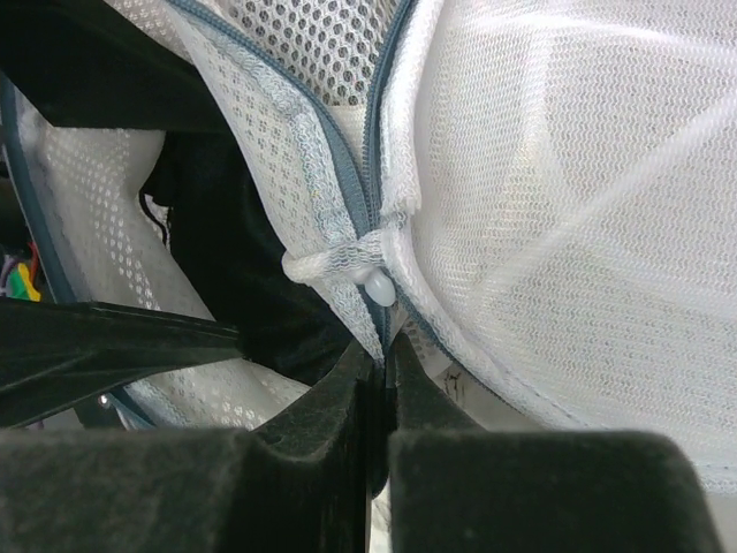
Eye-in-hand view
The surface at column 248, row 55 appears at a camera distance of 12.3 centimetres.
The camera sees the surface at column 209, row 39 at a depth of 12.5 centimetres.
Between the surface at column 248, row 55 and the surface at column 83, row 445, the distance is 11.0 centimetres.
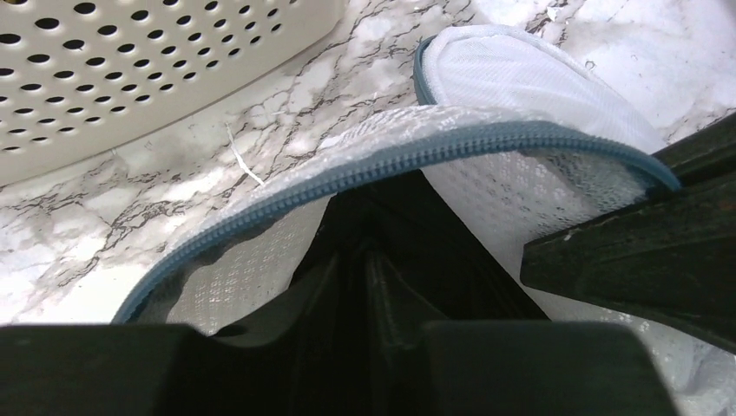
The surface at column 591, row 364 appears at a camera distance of 3.2 centimetres.
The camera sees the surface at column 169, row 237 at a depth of 18.2 centimetres.
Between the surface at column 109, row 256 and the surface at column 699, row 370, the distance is 22.1 centimetres.
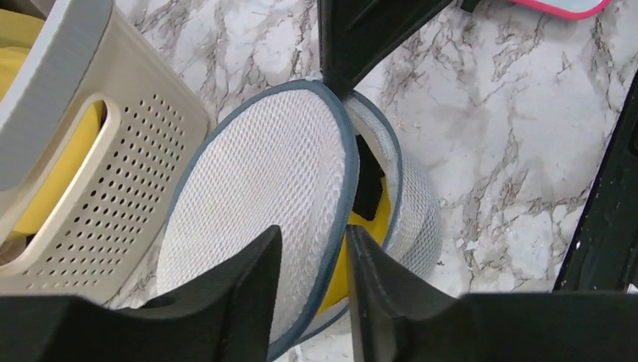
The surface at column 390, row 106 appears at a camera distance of 36.0 centimetres.
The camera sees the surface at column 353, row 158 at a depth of 15.7 centimetres.
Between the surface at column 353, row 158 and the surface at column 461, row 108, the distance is 23.5 centimetres.
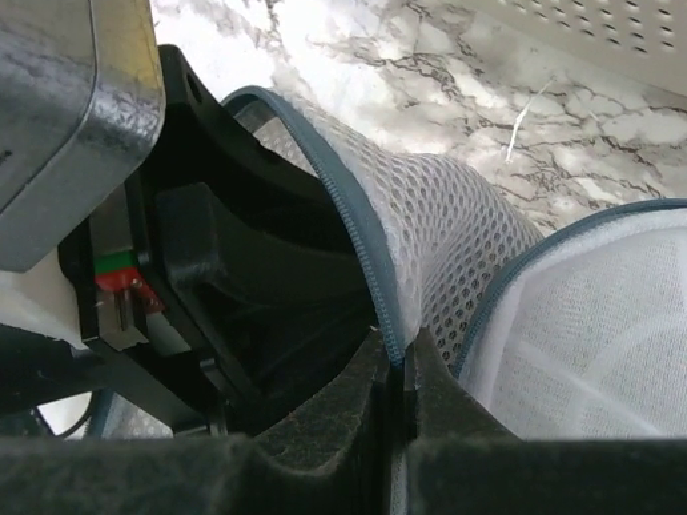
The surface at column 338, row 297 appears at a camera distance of 16.9 centimetres.
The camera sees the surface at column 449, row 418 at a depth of 8.4 centimetres.
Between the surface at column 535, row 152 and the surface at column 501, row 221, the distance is 8.5 centimetres.
